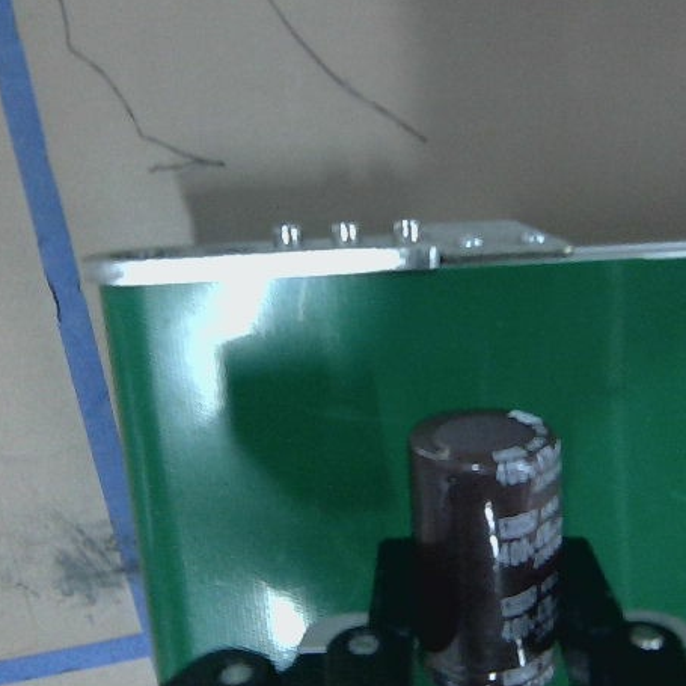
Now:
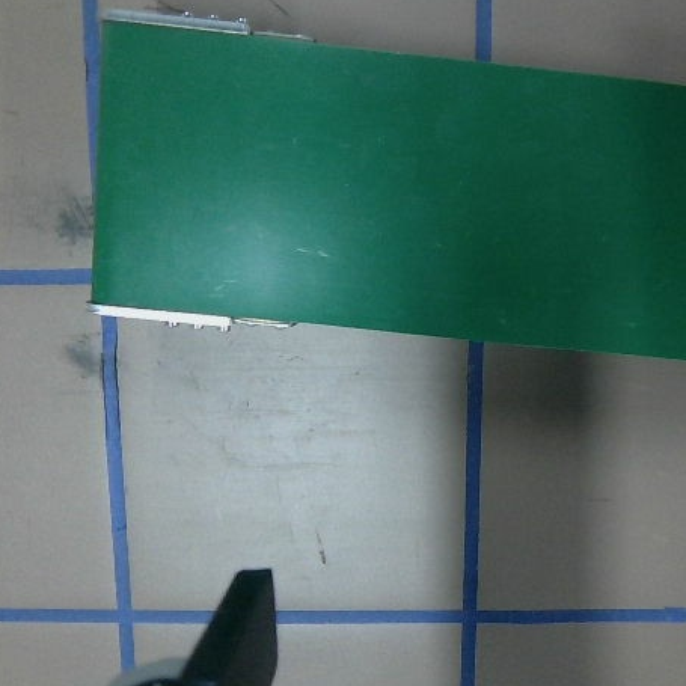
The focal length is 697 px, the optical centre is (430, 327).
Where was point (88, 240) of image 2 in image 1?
[118, 592]
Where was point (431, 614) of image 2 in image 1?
out of view
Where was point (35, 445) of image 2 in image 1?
out of view
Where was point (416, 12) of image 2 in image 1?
[657, 100]
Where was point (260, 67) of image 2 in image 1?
[461, 323]
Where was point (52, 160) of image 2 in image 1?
[22, 473]
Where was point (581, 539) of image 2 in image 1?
out of view
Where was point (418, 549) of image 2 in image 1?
out of view
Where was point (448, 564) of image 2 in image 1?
out of view
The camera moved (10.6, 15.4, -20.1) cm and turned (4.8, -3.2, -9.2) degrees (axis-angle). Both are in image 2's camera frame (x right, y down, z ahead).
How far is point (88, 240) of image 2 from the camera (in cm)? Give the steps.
Match in image 1: (118, 592)
Lens distortion: small
Corrected for the turn = (118, 592) rotated by (-4.8, 3.2, 9.2) degrees = (111, 602)
Disparity in y = 602 − 240 = 362 px
Pixels from centre = 602 − 327 = 275 px
Depth = (focal length × move down − pixels from centre × move ahead) ÷ disparity = (697 × 15.4 − 275 × (-20.1)) ÷ 362 = (10733.8 − (-5527.5)) ÷ 362 = 16261.3 ÷ 362 = 44.9 cm
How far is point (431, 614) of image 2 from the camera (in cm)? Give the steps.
Match in image 1: out of view, so can't triangulate
Depth by eye ≈ 49.0 cm
